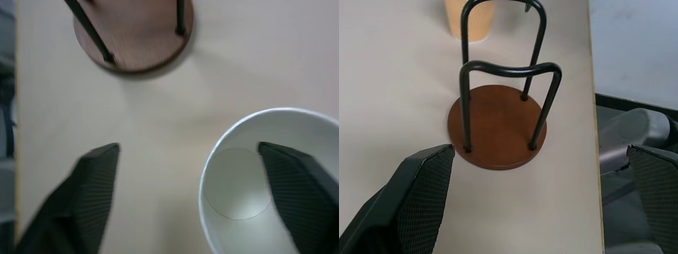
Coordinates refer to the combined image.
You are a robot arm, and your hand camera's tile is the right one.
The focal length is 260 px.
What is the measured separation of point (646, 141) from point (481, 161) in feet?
1.07

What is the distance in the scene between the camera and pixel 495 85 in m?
0.31

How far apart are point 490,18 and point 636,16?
25.72 inches

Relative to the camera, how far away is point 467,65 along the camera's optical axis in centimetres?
16.5

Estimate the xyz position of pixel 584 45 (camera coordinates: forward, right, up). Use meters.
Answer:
(0.376, 0.111, 0.118)

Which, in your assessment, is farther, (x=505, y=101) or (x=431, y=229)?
(x=505, y=101)

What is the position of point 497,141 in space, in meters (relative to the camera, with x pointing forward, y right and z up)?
(0.269, -0.011, -0.015)

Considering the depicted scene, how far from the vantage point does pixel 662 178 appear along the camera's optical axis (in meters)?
0.08

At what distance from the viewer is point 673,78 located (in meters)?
0.91

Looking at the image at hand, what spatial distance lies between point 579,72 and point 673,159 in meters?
0.28

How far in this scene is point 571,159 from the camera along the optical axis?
0.27 meters

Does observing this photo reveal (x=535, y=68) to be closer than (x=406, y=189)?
No

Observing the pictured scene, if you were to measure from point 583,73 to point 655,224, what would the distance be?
0.944 feet

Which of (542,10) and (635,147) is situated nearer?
(635,147)

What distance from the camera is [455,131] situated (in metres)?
0.27

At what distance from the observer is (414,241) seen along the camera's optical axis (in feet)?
0.22

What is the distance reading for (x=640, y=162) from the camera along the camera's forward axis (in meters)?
0.09

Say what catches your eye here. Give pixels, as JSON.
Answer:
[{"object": "wire cup holder", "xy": [497, 126]}]
